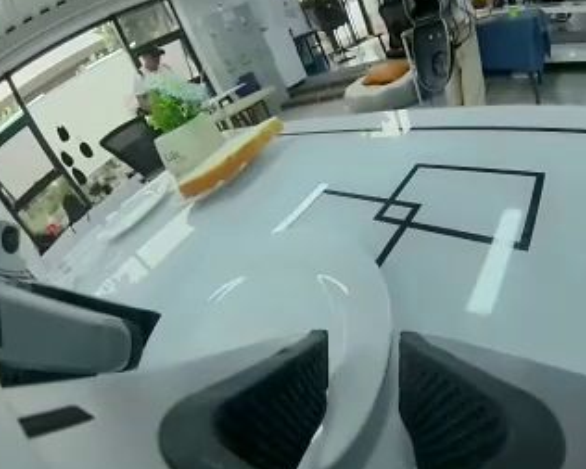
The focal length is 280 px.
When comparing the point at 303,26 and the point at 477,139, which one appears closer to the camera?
the point at 477,139

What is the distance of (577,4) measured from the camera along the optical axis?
0.975 metres

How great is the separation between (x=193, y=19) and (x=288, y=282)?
500.8 cm

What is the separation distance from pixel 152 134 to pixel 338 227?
2037 mm

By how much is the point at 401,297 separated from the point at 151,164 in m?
1.887

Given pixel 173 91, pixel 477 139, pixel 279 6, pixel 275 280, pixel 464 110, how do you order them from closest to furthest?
pixel 275 280 → pixel 477 139 → pixel 464 110 → pixel 173 91 → pixel 279 6

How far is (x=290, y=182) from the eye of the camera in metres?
0.281

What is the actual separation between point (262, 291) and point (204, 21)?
4667 mm

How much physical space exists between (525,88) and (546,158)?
2493mm

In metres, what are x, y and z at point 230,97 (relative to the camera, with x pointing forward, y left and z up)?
(3.215, 0.813, 1.635)

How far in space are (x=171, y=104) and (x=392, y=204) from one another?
1.441ft

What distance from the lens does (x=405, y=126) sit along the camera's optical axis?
0.258m

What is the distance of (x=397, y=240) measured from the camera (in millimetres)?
157

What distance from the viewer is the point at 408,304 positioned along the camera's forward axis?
0.125 m

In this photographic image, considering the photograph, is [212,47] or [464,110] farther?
[212,47]

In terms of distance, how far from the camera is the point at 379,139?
0.262 meters

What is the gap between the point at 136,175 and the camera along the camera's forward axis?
3.955 metres

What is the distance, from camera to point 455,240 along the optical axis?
0.135 metres

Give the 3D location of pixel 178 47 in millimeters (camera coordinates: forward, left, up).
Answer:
(3853, 1941, 2839)

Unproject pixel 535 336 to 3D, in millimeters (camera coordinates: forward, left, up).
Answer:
(82, -91, -44)

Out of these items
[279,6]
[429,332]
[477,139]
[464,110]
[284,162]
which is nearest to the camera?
[429,332]

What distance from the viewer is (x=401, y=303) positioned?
0.128 meters

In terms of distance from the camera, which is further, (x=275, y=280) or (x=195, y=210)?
(x=195, y=210)
